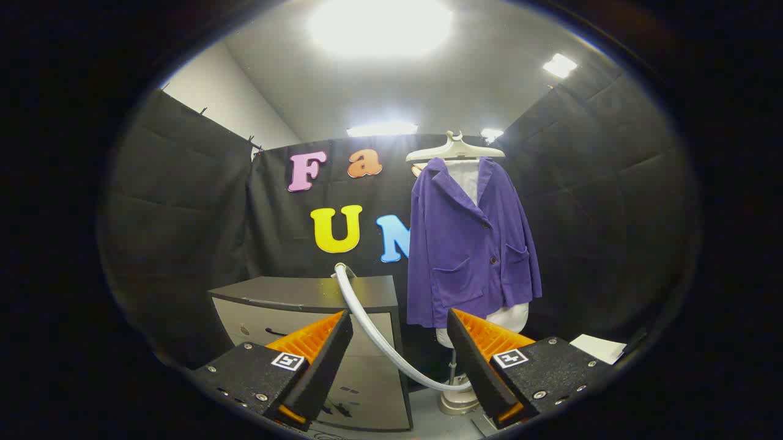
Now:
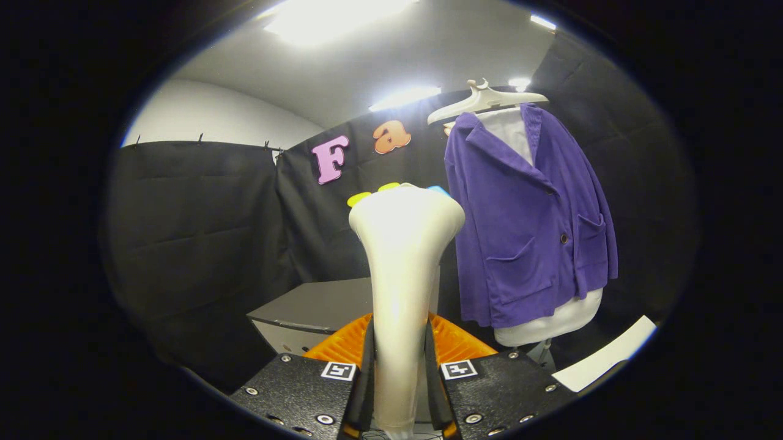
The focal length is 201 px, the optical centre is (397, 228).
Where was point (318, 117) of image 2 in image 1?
[300, 128]
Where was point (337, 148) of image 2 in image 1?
[315, 161]
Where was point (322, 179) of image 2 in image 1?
[291, 187]
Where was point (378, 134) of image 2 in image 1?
[354, 159]
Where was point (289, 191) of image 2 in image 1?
[261, 190]
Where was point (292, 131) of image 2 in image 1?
[274, 134]
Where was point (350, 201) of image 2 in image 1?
[313, 214]
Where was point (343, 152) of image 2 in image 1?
[318, 167]
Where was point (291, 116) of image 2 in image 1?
[278, 118]
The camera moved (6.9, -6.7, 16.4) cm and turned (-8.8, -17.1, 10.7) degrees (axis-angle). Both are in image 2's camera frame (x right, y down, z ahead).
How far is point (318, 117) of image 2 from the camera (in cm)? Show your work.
In image 1: (300, 128)
Lens distortion: too large to triangulate
Depth ≈ 227.1 cm
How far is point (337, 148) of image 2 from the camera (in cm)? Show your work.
In image 1: (315, 161)
Lens distortion: too large to triangulate
Depth ≈ 105.7 cm
